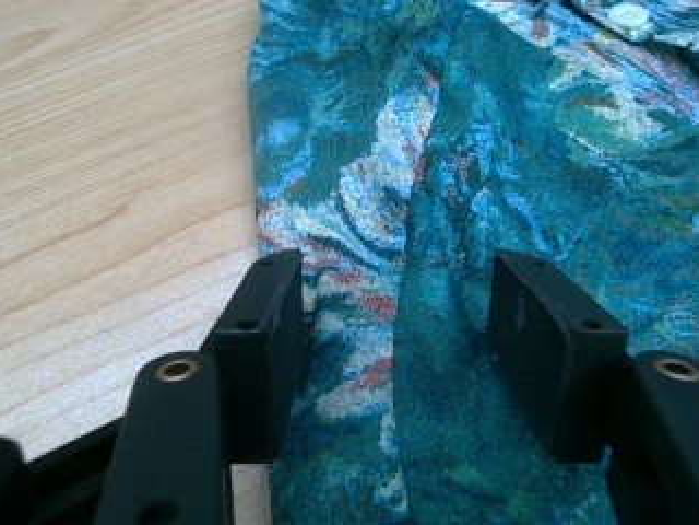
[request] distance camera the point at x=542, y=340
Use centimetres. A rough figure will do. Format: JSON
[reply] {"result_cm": 8}
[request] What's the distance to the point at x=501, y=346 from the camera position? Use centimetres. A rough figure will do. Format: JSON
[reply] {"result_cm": 9}
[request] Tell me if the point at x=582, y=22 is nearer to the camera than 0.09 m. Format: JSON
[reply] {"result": false}
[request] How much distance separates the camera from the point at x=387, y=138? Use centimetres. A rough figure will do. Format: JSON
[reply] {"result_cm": 13}
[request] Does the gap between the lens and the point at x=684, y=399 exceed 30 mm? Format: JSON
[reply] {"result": true}
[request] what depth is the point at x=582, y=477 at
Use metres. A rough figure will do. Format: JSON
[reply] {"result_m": 0.08}
